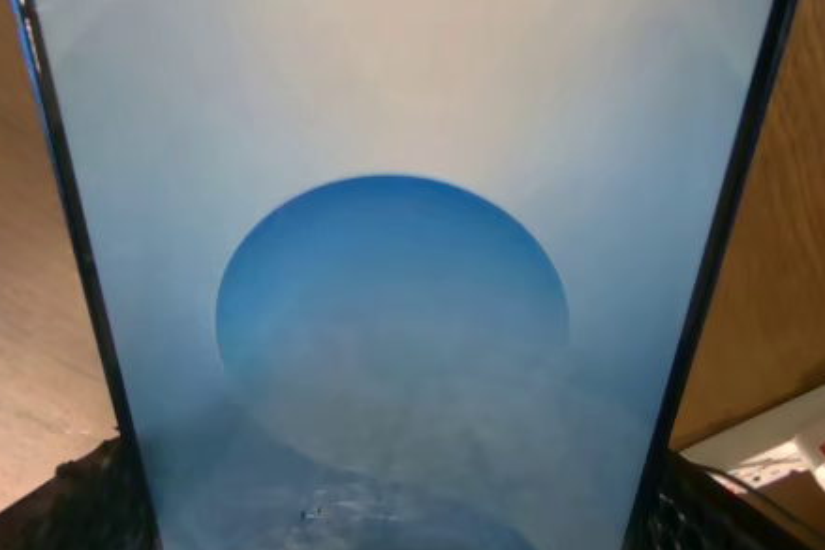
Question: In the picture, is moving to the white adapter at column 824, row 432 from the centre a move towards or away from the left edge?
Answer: away from

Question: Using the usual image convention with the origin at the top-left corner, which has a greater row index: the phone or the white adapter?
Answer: the white adapter

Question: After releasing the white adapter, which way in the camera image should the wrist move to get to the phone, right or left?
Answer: left

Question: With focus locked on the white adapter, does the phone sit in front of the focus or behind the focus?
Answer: in front of the focus

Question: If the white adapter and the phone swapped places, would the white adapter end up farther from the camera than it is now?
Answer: no

